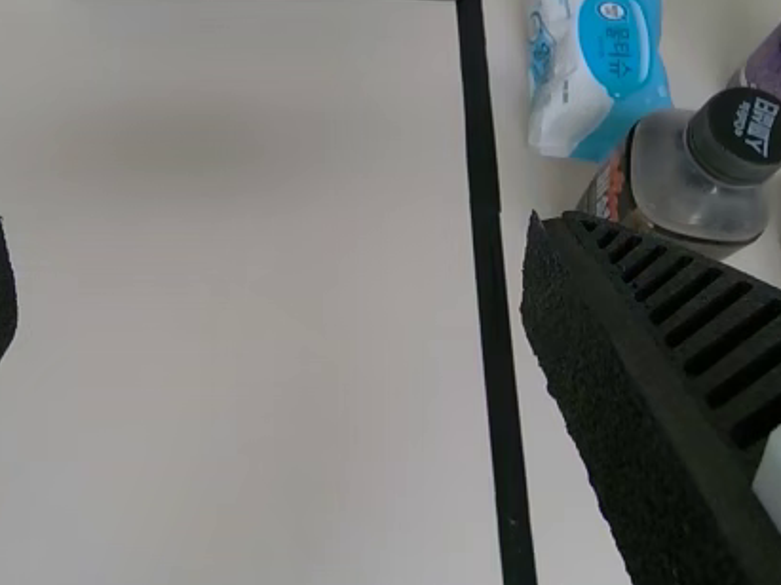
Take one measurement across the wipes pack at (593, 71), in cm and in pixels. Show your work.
True span ≈ 8.8 cm
Opposite edges: (527, 71), (666, 71)
Apparent span = 666 - 527 = 139 px
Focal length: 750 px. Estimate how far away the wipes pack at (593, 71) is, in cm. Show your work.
Distance = focal length · true span / apparent span = 750 · 8.8 / 139 = 47.5 cm
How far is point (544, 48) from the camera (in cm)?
49.5
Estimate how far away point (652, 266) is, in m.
0.095
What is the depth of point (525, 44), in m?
0.531
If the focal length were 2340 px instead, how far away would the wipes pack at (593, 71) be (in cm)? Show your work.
Distance = focal length · true span / apparent span = 2340 · 8.8 / 139 = 148.1 cm
